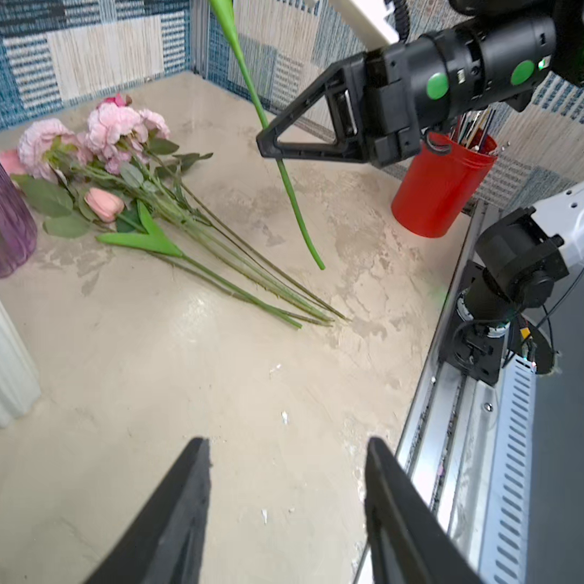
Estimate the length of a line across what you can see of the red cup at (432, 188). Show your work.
Actual size: about 15.1 cm
Opposite edges: (406, 227), (462, 145)
Size in pixels = sqrt((462 - 406)^2 + (227 - 145)^2) = 99 px
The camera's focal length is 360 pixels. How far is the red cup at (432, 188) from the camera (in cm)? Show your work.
Depth = focal length * actual size / size in pixels = 360 * 15.1 / 99 = 54.9 cm
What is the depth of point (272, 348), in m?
0.413
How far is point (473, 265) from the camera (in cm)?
57.6
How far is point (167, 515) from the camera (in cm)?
6.4
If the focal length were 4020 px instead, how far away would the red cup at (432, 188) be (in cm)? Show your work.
Depth = focal length * actual size / size in pixels = 4020 * 15.1 / 99 = 613.2 cm
